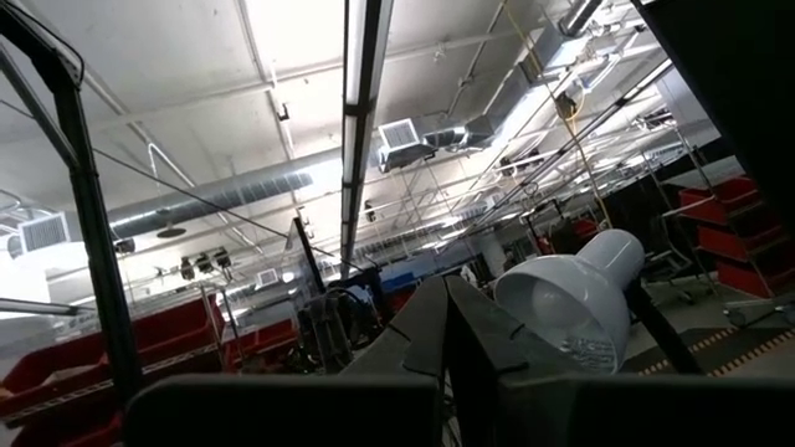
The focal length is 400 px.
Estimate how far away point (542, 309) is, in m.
0.416
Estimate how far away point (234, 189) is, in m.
3.425
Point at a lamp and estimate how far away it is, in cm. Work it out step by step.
Pixel: (580, 327)
Edges: (499, 278), (626, 304)
Apparent span = sqrt((626 - 499)**2 + (304 - 278)**2) = 130 px
True span ~ 11.8 cm
Depth = focal length * true span / apparent span = 400 * 11.8 / 130 = 36.3 cm
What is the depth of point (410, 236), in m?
5.119
